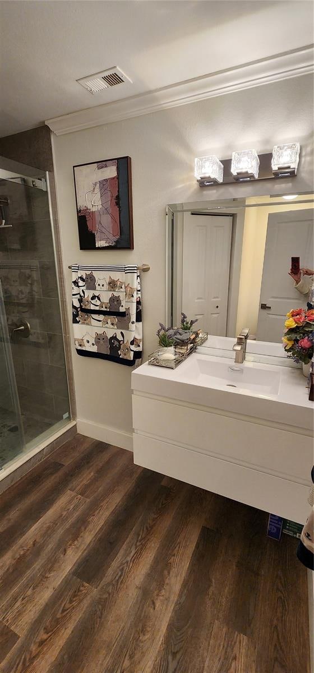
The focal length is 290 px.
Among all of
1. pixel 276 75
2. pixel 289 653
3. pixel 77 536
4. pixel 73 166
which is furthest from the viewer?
pixel 73 166

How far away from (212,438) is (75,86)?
1.80 meters

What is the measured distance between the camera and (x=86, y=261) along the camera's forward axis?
2004mm

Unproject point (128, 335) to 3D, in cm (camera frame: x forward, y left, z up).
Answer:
(187, 19, 1)

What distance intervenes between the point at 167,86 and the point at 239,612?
240cm

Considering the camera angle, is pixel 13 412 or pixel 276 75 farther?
pixel 13 412

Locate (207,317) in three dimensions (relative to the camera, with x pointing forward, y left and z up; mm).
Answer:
(1719, -299, 111)

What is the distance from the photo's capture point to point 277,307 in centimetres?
152

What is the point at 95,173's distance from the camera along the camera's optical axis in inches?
69.8

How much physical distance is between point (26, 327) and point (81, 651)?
172cm

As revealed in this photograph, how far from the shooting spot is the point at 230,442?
128cm

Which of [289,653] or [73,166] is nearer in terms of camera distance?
[289,653]

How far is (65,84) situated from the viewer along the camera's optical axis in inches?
55.4

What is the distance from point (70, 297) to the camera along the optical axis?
214cm

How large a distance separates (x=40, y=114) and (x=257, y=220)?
1.41 metres

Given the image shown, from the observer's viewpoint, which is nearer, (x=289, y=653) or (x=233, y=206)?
(x=289, y=653)

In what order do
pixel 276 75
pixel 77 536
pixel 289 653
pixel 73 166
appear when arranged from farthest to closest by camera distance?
1. pixel 73 166
2. pixel 77 536
3. pixel 276 75
4. pixel 289 653

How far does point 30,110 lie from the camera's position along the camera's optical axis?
1.66 meters

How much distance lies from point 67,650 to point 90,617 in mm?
121

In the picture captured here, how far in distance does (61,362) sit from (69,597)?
1.43 meters

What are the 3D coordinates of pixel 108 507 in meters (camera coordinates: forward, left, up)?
(1.69, 0.28, -0.99)

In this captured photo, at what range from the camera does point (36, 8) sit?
0.99m

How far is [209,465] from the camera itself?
1355 mm
